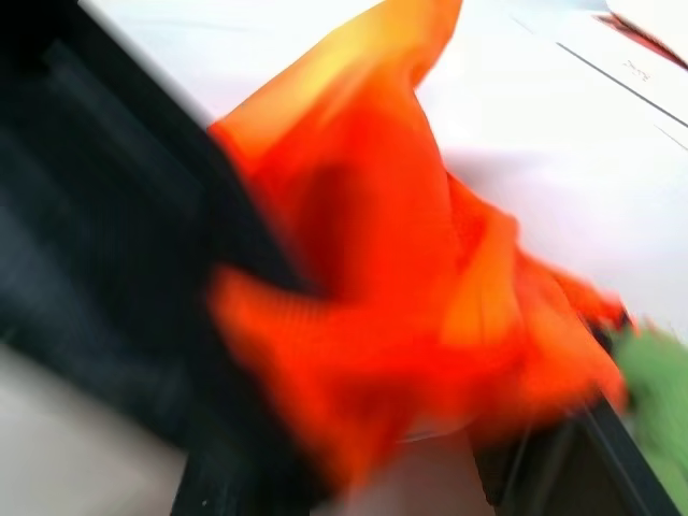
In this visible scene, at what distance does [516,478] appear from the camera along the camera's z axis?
65 mm

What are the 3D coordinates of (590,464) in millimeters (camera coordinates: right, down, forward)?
(34, 28, 56)

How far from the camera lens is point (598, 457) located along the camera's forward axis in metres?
0.056

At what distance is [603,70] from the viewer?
1.131 feet

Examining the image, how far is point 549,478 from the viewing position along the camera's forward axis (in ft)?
0.201

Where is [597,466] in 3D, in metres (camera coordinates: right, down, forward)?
(0.034, 0.028, 0.056)

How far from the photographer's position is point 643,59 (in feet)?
1.053

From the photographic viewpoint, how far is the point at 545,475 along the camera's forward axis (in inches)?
2.43

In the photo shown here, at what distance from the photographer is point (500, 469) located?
0.067 metres

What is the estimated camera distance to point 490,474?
7.0cm

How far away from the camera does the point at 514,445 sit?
64mm
